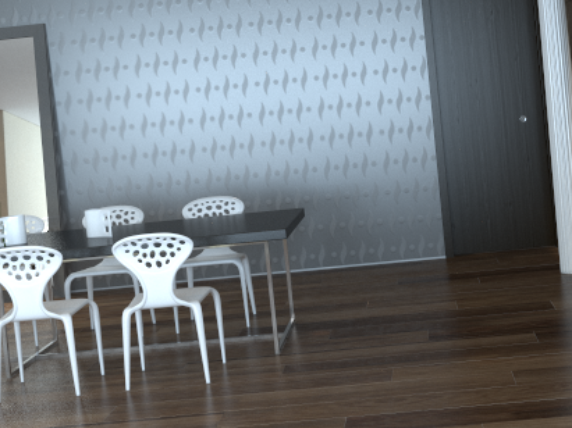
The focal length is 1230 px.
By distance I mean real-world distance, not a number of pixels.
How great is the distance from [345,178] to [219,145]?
3.62ft

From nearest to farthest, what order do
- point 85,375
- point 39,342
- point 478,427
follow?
point 478,427 → point 85,375 → point 39,342

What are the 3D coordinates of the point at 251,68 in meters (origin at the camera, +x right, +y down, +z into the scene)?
(-0.29, -1.22, 10.33)

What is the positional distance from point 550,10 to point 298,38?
94.1 inches

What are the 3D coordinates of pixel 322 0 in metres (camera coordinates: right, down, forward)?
(0.30, -1.78, 10.21)

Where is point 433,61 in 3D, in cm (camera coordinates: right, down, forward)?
(123, -127, 1016)

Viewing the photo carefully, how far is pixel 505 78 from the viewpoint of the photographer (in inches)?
402

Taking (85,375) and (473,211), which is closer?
(85,375)

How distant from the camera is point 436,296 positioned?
8.53 m

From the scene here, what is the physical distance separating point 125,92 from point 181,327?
277cm

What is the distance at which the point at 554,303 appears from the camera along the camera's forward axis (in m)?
7.80

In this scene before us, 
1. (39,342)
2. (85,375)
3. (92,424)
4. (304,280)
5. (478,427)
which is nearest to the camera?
(478,427)

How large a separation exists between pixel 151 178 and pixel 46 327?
1.93 m

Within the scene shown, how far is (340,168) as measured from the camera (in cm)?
1034

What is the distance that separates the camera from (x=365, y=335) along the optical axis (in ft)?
24.5

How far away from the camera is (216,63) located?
10.4 meters

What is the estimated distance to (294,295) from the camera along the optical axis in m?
9.25

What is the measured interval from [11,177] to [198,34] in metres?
1.97

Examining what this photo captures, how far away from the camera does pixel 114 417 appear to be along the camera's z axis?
6159 millimetres

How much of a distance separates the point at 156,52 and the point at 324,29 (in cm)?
143

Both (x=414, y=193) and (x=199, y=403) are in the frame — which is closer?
(x=199, y=403)

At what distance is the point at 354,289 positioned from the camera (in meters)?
9.20

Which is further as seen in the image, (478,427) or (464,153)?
(464,153)
